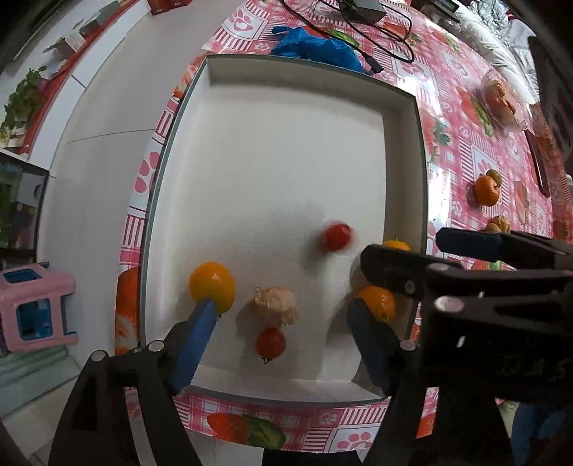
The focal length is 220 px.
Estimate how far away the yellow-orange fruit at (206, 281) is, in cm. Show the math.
Physical span ≈ 3.5 cm
Edge pixels: (190, 274), (235, 296)
Apparent span = √((235 - 190)² + (296 - 274)²) = 50 px
Distance from the camera = focal length × physical span / apparent span = 220 × 3.5 / 50 = 15.4 cm
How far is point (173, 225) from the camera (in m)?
0.173
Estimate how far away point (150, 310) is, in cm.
14.8
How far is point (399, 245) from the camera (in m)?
0.154
